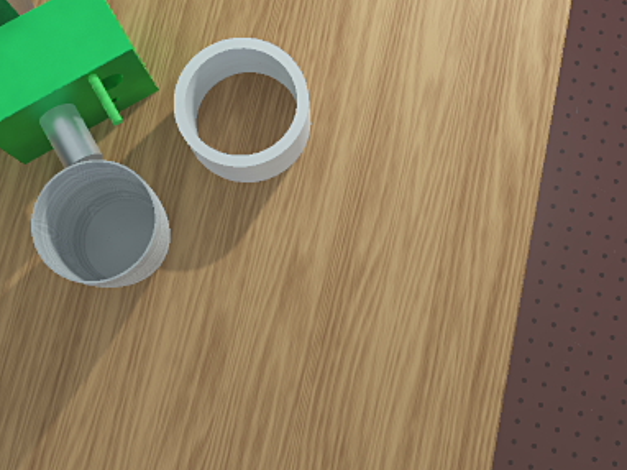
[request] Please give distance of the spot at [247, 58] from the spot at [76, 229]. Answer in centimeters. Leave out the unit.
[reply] 16.7
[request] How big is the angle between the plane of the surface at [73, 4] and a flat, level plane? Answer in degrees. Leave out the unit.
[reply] 0
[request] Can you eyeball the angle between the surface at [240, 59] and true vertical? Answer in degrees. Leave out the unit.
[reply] 0
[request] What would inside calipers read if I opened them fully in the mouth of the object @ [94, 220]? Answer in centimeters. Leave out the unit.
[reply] 7.4
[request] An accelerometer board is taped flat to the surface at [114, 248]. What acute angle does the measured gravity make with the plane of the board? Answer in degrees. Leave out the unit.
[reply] 90
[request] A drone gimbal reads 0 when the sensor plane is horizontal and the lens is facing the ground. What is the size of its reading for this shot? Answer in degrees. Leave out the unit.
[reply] 9
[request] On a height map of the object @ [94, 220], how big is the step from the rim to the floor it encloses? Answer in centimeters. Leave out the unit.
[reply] 8.0
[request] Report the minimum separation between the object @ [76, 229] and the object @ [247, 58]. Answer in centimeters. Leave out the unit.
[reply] 3.9
